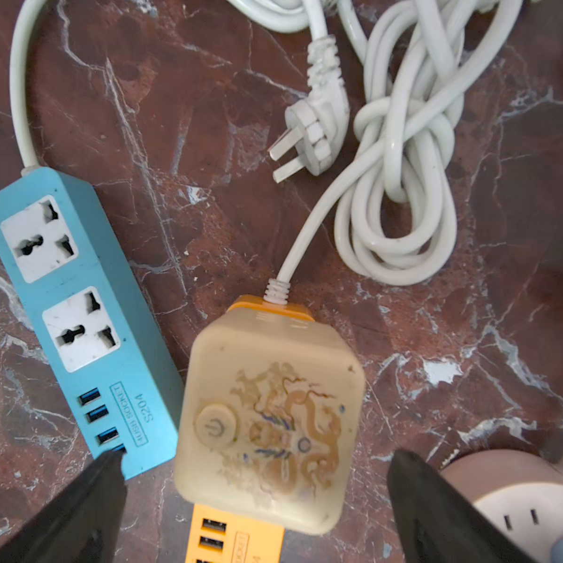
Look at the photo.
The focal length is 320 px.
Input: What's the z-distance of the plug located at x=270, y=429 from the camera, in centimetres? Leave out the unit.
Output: 9.9
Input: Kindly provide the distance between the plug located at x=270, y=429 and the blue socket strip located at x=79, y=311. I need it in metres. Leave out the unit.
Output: 0.122
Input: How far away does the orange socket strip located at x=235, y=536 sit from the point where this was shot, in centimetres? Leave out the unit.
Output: 16.7
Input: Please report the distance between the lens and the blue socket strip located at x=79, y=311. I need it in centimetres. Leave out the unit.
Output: 16.7
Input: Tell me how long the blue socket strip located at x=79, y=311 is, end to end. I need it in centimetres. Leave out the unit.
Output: 15.8
